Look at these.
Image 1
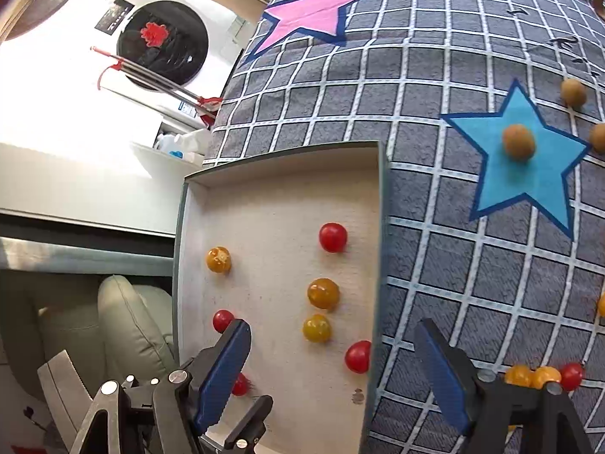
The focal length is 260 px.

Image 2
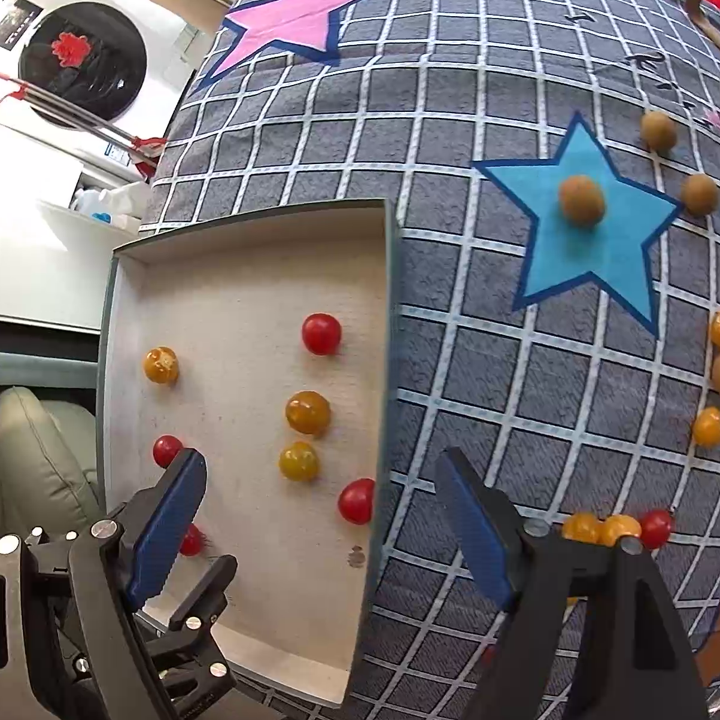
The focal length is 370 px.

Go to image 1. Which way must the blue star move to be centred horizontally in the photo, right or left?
left
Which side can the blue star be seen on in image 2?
right
